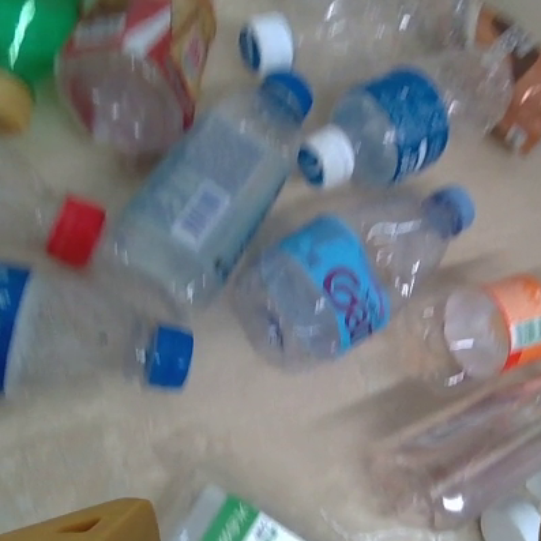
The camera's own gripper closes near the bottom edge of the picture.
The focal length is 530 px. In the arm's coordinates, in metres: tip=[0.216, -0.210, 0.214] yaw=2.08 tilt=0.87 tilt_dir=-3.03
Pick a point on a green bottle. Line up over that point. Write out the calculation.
Green bottle: at (8, 40)
Where the gripper would land: (187, 508)
Error right in the picture: about -0.105 m
Error up in the picture: about 0.202 m
Picture right, in the arm's axes = (cos(yaw), sin(yaw)) = (cos(2.08), sin(2.08)) = (-0.487, 0.873)
Picture up, in the arm's axes = (-sin(yaw), cos(yaw)) = (-0.873, -0.487)
Move = error right * picture right + error up * picture up = -0.105 * (-0.487, 0.873) + 0.202 * (-0.873, -0.487) = (-0.125, -0.190) m
Goal = tip + move = (0.216, -0.210) + (-0.125, -0.190) = (0.091, -0.400) m
Length of the move = sqrt((-0.125)^2 + (-0.190)^2) = 0.227 m
Lined up before the move (within 0.02 m)? 0.227 >= 0.02, so no
